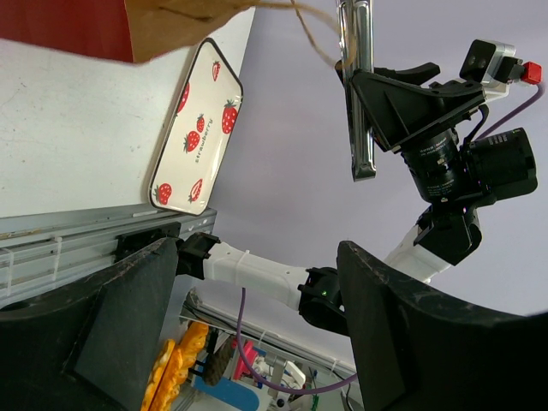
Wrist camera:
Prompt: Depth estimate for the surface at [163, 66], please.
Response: Approx. 22.8 in

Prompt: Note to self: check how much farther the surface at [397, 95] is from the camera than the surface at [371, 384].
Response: Approx. 8.6 in

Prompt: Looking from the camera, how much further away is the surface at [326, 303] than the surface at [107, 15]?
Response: Approx. 15.6 in

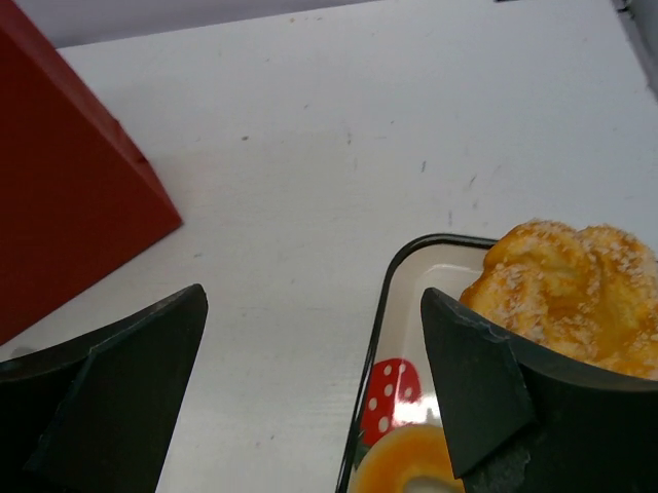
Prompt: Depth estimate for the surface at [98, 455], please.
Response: Approx. 3.2 in

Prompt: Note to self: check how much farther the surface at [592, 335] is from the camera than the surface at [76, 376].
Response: Approx. 5.0 in

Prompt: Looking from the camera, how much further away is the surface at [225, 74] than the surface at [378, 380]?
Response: Approx. 8.3 in

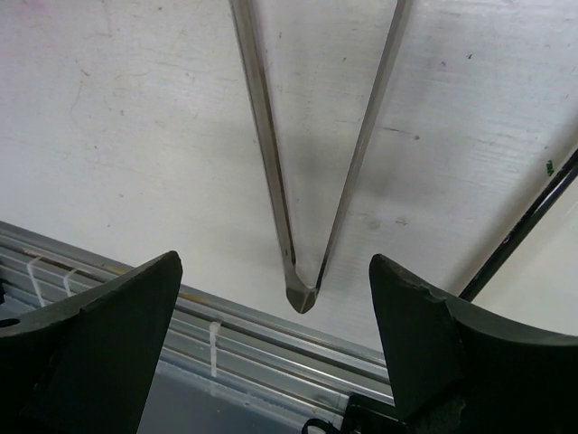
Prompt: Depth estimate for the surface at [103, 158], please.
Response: Approx. 10.1 in

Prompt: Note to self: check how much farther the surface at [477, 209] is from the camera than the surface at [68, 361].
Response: Approx. 4.3 in

